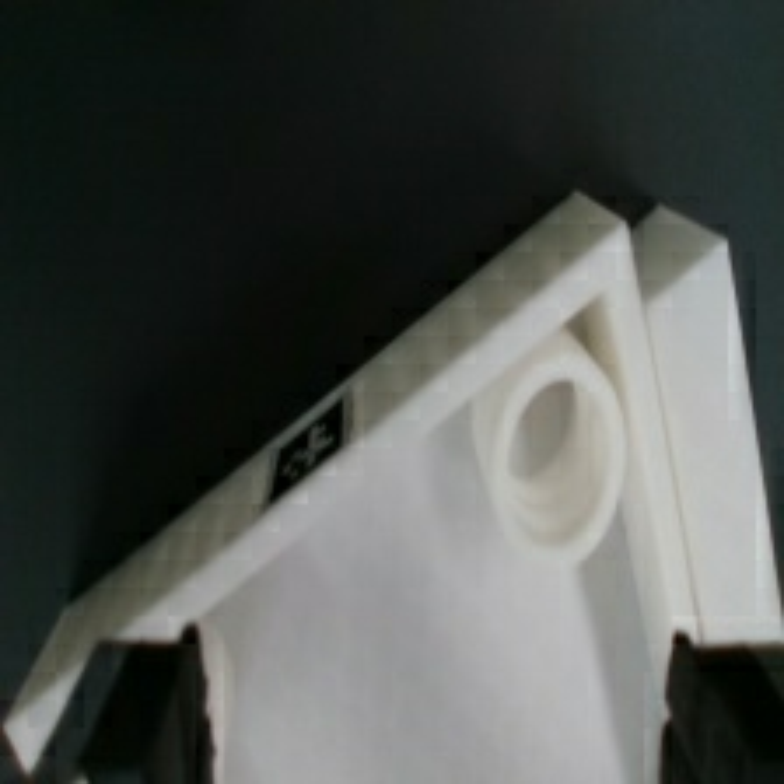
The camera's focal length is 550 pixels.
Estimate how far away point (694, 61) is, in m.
0.150
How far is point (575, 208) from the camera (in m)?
0.148
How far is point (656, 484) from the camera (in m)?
0.143
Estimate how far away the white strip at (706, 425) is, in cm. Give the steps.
Actual size ≈ 2.2 cm
Edge pixels: (667, 432), (753, 418)
Size in the image = √((753 − 667)² + (432 − 418)²) = 87 px
Depth = focal length × actual size ÷ size in the image = 550 × 2.2 ÷ 87 = 13.9 cm
